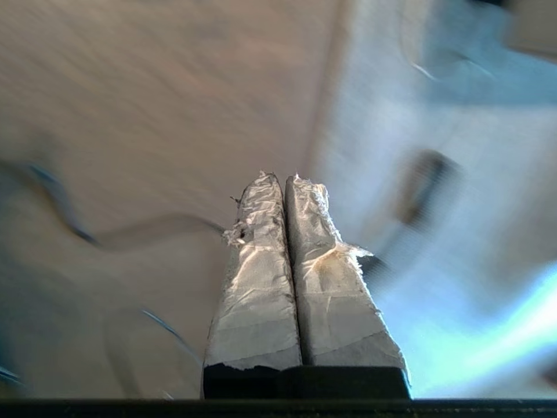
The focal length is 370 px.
Camera distance of the spot at column 100, row 28? Measure in cm. Roughly is fine.

43 centimeters.

depth of the spot at column 112, row 168
Measure in cm. Roughly is fine.

52 centimeters.

What is the distance between the camera and the spot at column 194, row 43? Measure in cm. Roughly is fine.

50 centimeters.

